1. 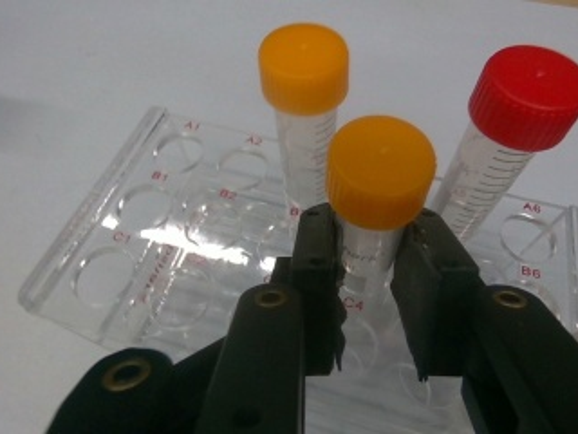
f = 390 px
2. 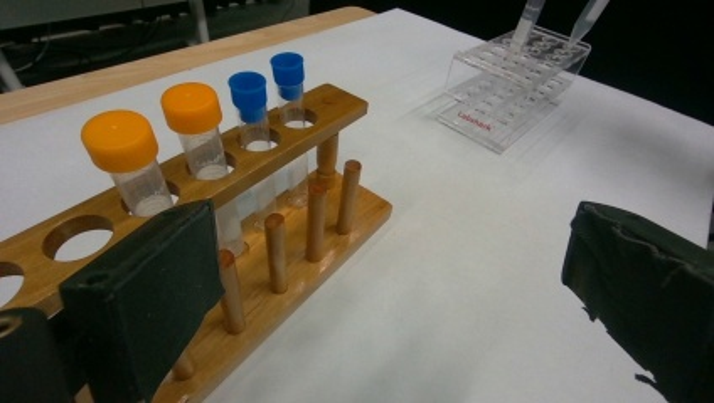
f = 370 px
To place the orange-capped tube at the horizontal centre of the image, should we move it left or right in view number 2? right
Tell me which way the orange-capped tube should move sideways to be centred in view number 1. left
